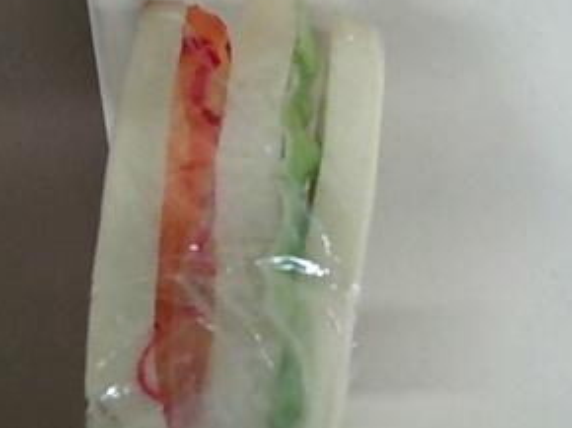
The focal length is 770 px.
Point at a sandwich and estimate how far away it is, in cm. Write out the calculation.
Position in the image: (235, 310)
Endpoints: (89, 311), (351, 345)
Size in the image = √((351 − 89)² + (345 − 311)²) = 264 px
Actual size ≈ 4.2 cm
Distance = focal length × actual size / size in the image = 770 × 4.2 / 264 = 12.2 cm
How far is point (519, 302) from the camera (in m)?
0.218
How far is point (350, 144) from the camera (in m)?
0.146
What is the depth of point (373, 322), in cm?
22.2
